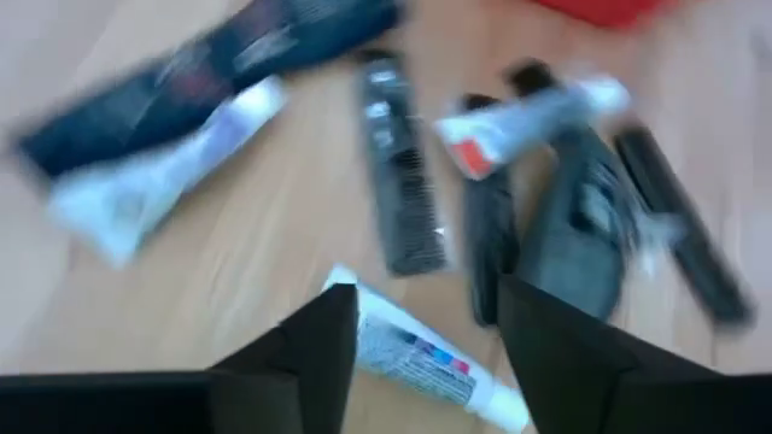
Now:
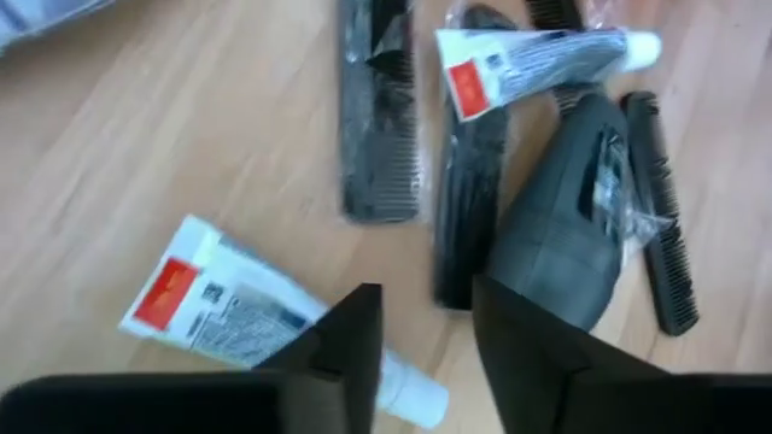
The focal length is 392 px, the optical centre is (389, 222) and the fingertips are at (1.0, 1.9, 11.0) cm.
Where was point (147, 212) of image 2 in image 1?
[259, 286]
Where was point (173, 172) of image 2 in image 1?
[273, 256]
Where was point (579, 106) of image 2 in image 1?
[568, 148]
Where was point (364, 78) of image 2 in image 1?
[389, 171]
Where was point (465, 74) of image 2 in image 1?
[465, 146]
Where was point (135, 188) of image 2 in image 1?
[251, 269]
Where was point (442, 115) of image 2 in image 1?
[456, 187]
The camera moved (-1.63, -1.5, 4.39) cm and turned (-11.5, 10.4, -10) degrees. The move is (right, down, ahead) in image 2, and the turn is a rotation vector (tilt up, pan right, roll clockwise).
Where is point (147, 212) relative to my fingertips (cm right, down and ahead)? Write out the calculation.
Match in image 1: (259, 286)
Lens distortion: small
With the camera's turn undone = (259, 286) rotated by (11.5, -10.4, 10) degrees = (172, 177)
Disparity in y = 177 - 212 = -35 px
Pixels from centre = 177 - 222 = -45 px
Depth = (focal length * move down - pixels from centre * move ahead) / disparity = (392 * (-1.5) - (-45) * 4.39) / (-35) = (-588 - (-197.55)) / (-35) = -390.45 / (-35) = 11.2 cm
Right of the camera = (x - centre x) * depth / focal length = (147 - 389) * 11.2 / 392 = -6.9 cm
Down from the camera = (y - centre y) * depth / focal length = (212 - 222) * 11.2 / 392 = -0.3 cm
Offset = (right, down, depth) - fingertips = (-6.9, -0.3, 11.2) - (1.0, 1.9, 11.0) = (-7.9, -2.2, 0.2) cm
Would closing now pinch that exact spot? no
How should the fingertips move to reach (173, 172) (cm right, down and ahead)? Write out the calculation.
Match in image 1: (273, 256)
Lens distortion: small
With the camera's turn undone = (273, 256) rotated by (11.5, -10.4, 10) degrees = (192, 148)
Disparity in y = 148 - 172 = -24 px
Pixels from centre = 148 - 222 = -74 px
Depth = (focal length * move down - pixels from centre * move ahead) / disparity = (392 * (-1.5) - (-74) * 4.39) / (-24) = (-588 - (-324.86)) / (-24) = -263.14 / (-24) = 11.0 cm
Right of the camera = (x - centre x) * depth / focal length = (173 - 389) * 11.0 / 392 = -6.1 cm
Down from the camera = (y - centre y) * depth / focal length = (172 - 222) * 11.0 / 392 = -1.4 cm
Offset = (right, down, depth) - fingertips = (-6.1, -1.4, 11.0) - (1.0, 1.9, 11.0) = (-7.1, -3.3, 0.0) cm
Would closing now pinch that exact spot? no
